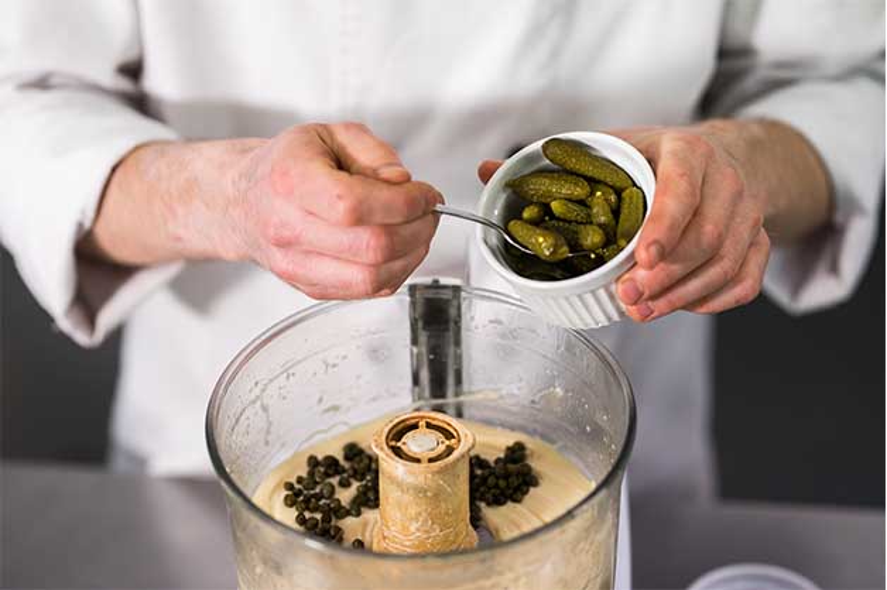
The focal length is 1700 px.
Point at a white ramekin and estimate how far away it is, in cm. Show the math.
Location: (586, 287)
Endpoints: (564, 133), (565, 326)
Apparent size = √((565 - 564)² + (326 - 133)²) = 193 px
Physical size ≈ 9.0 cm
Distance from the camera = focal length × physical size / apparent size = 1700 × 9.0 / 193 = 79.3 cm
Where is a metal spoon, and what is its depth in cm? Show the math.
Location: (493, 227)
Endpoints: (435, 205), (586, 254)
Apparent size = √((586 - 435)² + (254 - 205)²) = 159 px
Physical size ≈ 7.4 cm
Distance from the camera = focal length × physical size / apparent size = 1700 × 7.4 / 159 = 79.1 cm
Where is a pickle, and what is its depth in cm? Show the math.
Location: (585, 163)
Endpoints: (543, 144), (633, 185)
Apparent size = √((633 - 543)² + (185 - 144)²) = 99 px
Physical size ≈ 4.7 cm
Distance from the camera = focal length × physical size / apparent size = 1700 × 4.7 / 99 = 80.7 cm
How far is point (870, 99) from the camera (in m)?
1.114
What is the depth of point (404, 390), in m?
0.878
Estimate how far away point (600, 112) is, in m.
1.105
